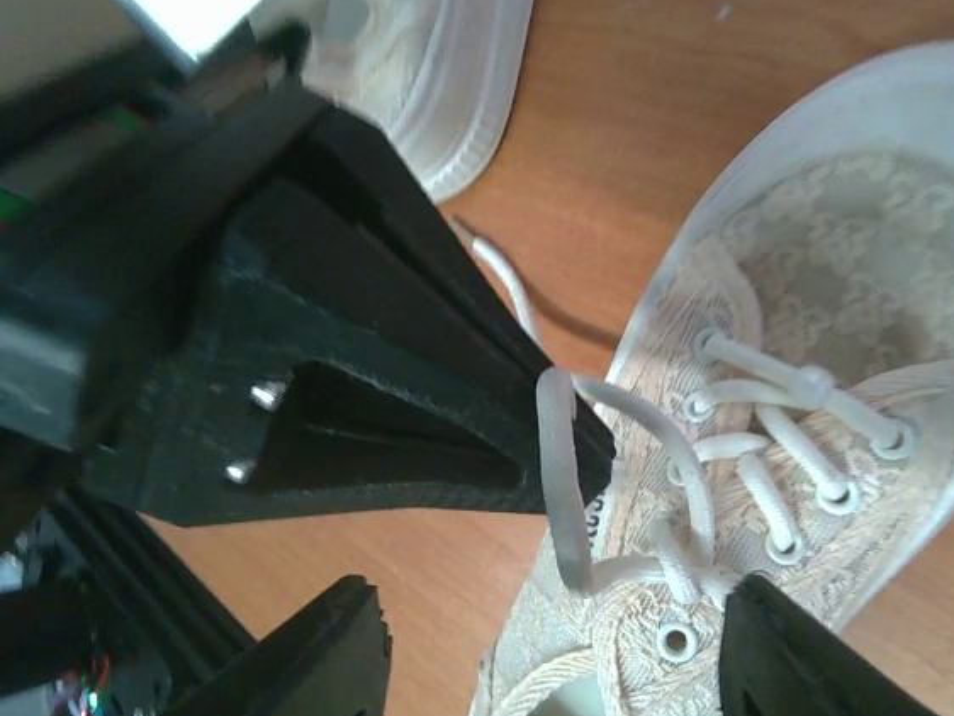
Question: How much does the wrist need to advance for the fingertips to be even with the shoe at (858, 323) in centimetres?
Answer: 8.0cm

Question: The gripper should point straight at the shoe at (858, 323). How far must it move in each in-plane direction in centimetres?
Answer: 7.4cm right, 1.3cm up

